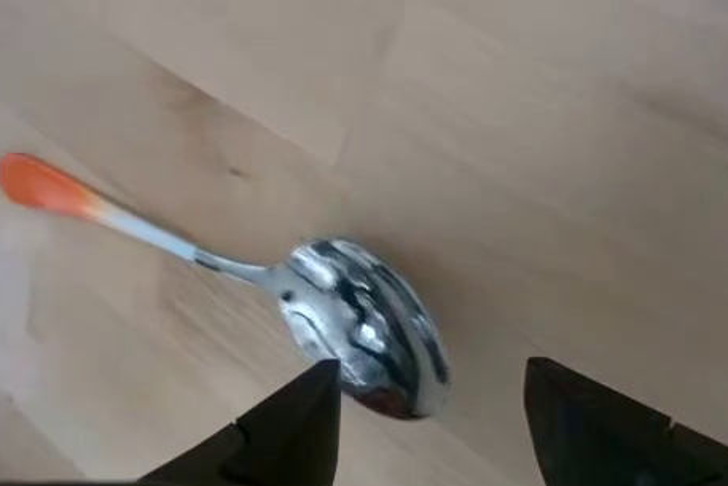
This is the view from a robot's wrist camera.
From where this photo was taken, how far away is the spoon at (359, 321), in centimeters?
I'd estimate 12.7cm.

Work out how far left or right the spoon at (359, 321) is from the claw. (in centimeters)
1.6cm left, roughly.

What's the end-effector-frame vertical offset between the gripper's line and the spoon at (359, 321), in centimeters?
Moving 0.3cm up aligns it.

